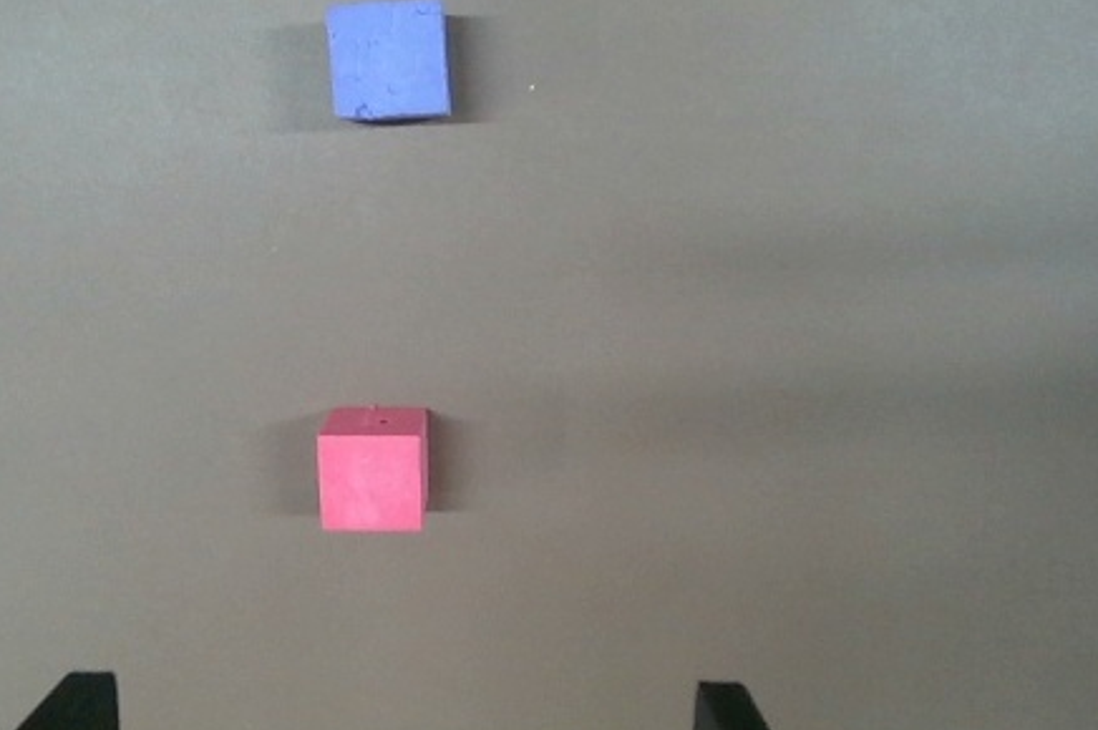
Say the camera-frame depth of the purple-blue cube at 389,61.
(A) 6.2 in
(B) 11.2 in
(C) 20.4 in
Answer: C
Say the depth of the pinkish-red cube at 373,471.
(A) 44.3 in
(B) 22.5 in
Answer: B
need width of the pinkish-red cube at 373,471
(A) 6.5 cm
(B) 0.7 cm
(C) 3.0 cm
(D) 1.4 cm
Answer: A
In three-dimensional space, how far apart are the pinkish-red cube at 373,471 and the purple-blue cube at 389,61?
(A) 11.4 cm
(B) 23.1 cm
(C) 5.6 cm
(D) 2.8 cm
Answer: B
